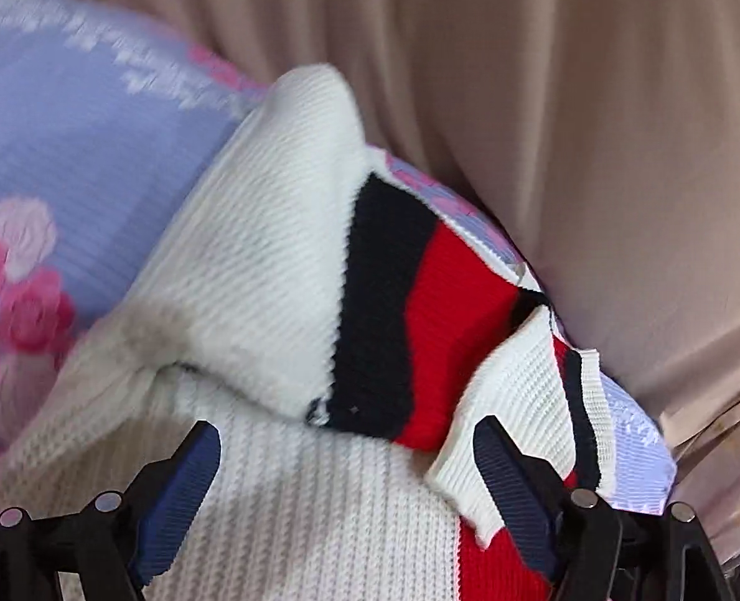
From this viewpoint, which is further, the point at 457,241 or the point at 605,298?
the point at 605,298

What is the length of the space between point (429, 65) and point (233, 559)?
0.353 metres

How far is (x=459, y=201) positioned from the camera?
1.136 feet

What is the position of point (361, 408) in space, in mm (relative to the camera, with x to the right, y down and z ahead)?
(-3, 42, 144)

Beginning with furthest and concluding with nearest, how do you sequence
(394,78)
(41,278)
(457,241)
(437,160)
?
1. (437,160)
2. (394,78)
3. (457,241)
4. (41,278)

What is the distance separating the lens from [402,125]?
0.343m

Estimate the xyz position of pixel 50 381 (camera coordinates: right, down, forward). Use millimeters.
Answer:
(-105, 26, 92)

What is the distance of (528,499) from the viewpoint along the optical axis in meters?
0.074

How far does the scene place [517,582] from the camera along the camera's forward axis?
0.547ft

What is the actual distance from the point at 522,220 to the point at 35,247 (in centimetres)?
37.9

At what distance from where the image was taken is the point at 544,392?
214 mm

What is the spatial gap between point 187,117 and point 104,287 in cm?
10.3

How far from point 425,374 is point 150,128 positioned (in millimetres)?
176

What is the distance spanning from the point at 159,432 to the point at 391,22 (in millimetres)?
323

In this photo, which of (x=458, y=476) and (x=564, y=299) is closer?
(x=458, y=476)

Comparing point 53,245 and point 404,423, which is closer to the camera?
point 53,245

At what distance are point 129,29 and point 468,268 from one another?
0.269m

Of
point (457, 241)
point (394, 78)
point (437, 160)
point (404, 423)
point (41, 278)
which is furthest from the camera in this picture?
point (437, 160)

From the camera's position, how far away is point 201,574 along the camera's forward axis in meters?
0.090

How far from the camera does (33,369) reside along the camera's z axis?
0.088 meters

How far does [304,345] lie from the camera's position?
5.32 inches

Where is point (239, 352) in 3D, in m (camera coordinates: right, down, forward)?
(-0.042, 0.017, 0.119)

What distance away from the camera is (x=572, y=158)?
280 mm
